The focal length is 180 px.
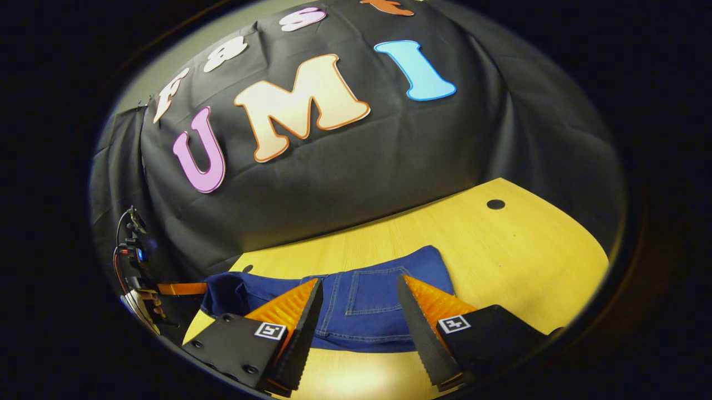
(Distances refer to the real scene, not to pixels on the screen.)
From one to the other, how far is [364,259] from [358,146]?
34.1 centimetres

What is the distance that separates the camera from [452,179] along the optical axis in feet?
1.675

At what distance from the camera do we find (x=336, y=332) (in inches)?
8.41

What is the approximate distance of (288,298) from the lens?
10.3 cm

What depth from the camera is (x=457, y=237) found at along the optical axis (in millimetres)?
360

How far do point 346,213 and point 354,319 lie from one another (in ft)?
1.234

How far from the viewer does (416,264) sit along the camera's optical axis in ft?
0.999

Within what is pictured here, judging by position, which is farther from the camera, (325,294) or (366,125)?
(366,125)

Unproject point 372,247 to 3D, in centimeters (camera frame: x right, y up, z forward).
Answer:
(4.4, -14.5, 46.0)

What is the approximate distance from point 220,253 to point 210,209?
330 millimetres

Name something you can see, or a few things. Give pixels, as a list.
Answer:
- desk (517, 250)

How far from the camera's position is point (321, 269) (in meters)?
0.440

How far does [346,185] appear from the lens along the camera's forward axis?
51.7cm

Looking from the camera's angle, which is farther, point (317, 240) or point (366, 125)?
point (317, 240)

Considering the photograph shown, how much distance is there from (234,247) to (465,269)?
86.7 cm

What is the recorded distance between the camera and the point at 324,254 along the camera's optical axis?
1.670 ft

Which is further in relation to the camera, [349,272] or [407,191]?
[407,191]

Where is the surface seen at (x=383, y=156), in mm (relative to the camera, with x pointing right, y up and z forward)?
(77, 138, 483)
